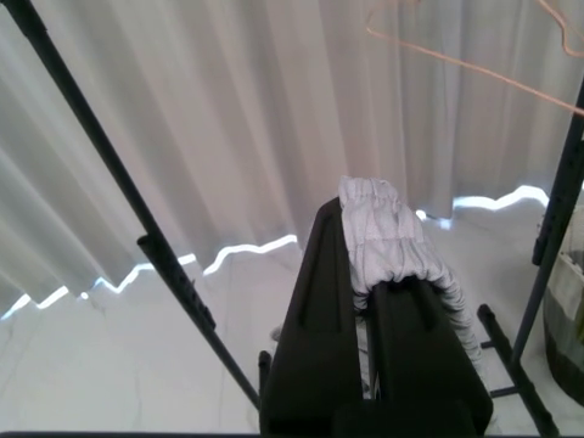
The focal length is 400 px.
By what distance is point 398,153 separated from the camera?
53.09 inches

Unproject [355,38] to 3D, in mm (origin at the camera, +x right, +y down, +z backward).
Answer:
(187, -520, -1123)

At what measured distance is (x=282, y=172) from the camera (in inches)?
54.62

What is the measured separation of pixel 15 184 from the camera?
1.366 metres

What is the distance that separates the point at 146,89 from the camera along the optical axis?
1.202m

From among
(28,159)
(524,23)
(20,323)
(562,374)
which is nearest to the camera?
(562,374)

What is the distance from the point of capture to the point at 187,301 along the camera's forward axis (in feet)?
2.531

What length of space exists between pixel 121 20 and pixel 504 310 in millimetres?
1403

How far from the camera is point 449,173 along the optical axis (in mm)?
1385

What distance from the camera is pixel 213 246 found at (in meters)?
1.628

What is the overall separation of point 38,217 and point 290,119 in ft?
3.166

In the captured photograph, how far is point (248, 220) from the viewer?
156.4cm

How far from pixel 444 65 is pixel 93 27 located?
38.73 inches

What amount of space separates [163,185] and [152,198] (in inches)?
2.86

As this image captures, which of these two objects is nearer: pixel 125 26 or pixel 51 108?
pixel 125 26

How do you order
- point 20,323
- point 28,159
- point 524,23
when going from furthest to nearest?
1. point 20,323
2. point 28,159
3. point 524,23

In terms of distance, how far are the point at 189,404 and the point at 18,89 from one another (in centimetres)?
105.5

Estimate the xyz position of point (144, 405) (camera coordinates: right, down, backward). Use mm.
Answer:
(-464, 592, -1270)

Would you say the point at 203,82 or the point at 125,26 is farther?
the point at 203,82

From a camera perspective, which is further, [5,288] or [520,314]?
[5,288]

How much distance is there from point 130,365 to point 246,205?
27.13 inches

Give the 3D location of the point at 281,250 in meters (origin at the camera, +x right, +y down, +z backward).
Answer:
(-0.036, 0.129, -1.630)

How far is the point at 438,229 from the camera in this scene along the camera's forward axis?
1522 millimetres
